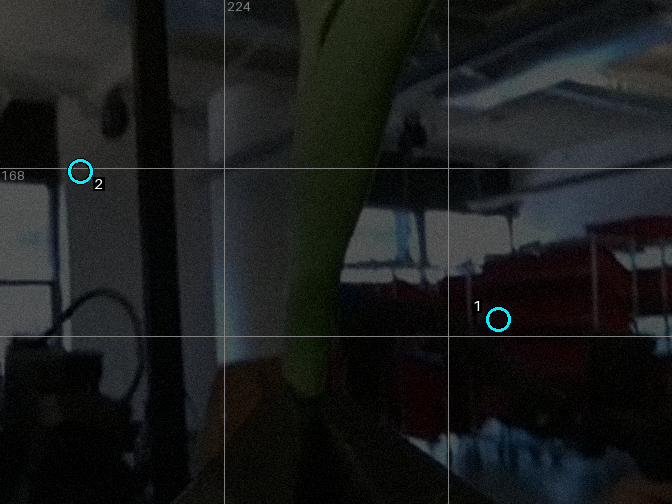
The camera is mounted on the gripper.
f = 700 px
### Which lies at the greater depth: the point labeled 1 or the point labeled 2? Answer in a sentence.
The point labeled 1 is the farther one.

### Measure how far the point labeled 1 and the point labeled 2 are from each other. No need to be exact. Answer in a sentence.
They're about 11 ft apart.

